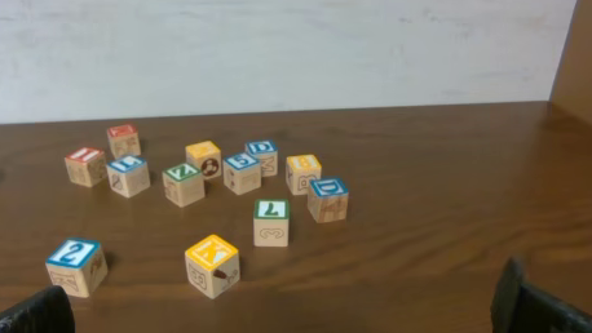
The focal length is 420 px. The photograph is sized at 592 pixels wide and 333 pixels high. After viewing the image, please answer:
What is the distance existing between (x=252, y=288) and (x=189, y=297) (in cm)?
4.9

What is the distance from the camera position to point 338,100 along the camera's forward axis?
63.7 cm

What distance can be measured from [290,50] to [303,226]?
29.0 cm

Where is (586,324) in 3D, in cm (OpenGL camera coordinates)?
(5.0, -2.7, -7.3)

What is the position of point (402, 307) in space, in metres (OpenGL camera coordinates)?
(0.079, -0.106, -0.314)

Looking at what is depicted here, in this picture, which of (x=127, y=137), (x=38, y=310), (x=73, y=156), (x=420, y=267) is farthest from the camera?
(x=127, y=137)

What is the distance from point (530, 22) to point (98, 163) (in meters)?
0.630

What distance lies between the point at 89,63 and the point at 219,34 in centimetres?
17.7

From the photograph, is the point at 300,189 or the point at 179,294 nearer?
the point at 179,294

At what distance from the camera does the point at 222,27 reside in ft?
1.821

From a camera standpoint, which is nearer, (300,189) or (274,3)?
(300,189)

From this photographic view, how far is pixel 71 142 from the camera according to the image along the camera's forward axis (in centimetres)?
52.6

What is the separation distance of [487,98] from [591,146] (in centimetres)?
16.9

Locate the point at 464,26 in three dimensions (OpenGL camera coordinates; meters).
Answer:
(0.244, 0.203, -0.618)

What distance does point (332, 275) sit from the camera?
34.1cm

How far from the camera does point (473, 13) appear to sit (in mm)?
612

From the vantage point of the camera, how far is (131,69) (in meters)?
0.560

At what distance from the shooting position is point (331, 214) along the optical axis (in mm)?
399

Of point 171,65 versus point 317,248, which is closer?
point 317,248

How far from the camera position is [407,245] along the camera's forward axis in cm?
37.7

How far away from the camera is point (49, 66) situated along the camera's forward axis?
53.9cm

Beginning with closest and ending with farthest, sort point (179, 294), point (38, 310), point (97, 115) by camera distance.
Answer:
point (38, 310), point (179, 294), point (97, 115)

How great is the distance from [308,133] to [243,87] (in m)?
0.120
